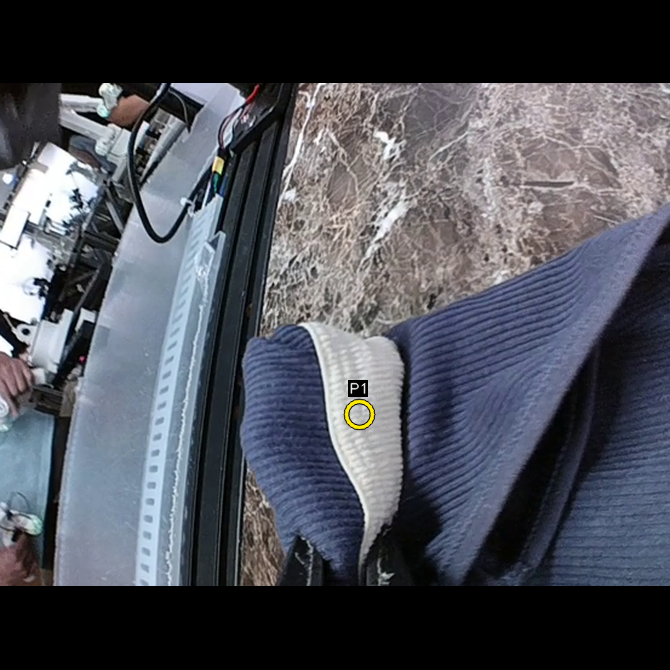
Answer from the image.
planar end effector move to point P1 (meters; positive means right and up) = 0.00, 0.04
